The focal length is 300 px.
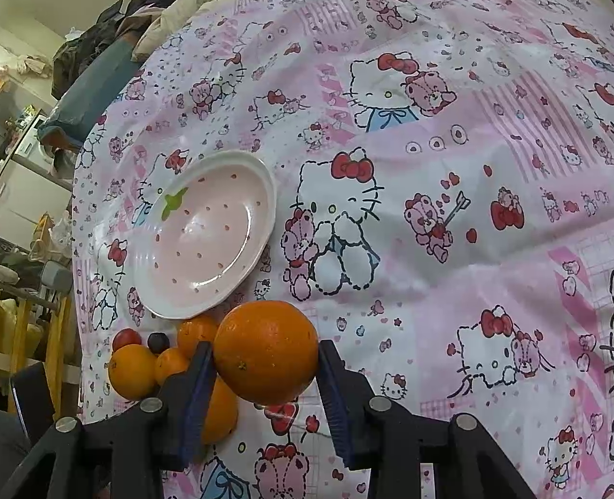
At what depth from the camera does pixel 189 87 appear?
0.41 m

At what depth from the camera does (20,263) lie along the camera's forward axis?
4.696 feet

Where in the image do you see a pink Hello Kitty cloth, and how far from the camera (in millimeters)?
[471, 195], 193 millimeters

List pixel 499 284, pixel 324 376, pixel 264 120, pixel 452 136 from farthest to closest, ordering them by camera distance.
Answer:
pixel 264 120 → pixel 452 136 → pixel 499 284 → pixel 324 376

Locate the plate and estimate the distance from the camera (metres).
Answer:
[162, 301], 0.283 metres

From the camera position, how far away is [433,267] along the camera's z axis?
0.20 meters

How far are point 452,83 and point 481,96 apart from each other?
31 millimetres

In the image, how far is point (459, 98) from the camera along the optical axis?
0.723 feet

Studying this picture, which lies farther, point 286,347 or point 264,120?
point 264,120

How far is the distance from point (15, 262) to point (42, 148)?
3.602ft

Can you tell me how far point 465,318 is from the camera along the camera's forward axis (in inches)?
6.99

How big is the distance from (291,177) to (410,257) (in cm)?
14.4

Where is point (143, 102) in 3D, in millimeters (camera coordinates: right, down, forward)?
(-316, -308, 483)

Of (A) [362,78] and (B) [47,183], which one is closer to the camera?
(A) [362,78]

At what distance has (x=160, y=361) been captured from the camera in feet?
0.79

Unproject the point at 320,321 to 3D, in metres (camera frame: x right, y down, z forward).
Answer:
(0.011, 0.054, 0.221)

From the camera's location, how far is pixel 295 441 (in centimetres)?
17.9

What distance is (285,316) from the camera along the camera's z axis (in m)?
0.11

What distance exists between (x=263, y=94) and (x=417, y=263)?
286 millimetres
